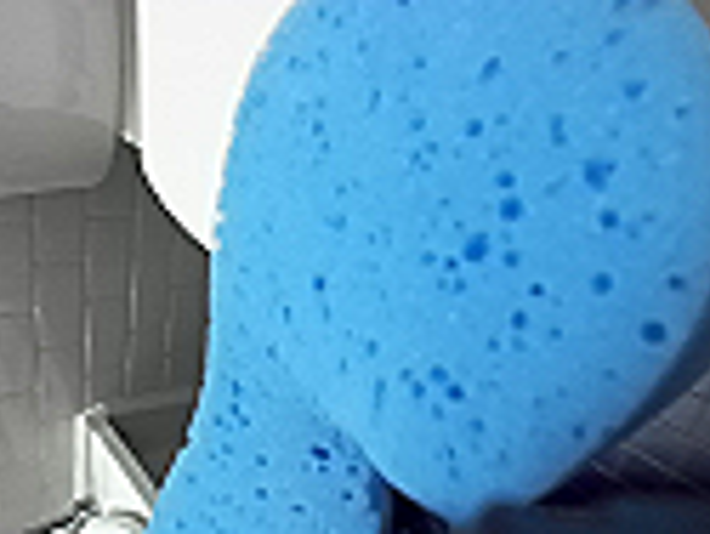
How far do you reckon the spot at 116,417 is from the spot at 178,275 (m)?
Looks like 0.307 m.
Looking at this photo, what's the depth of the spot at 2,338 (m)?
I'd say 0.784 m.
Depth-wise, which is further back, the spot at 42,406 or the spot at 122,110?
The spot at 42,406 is deeper.
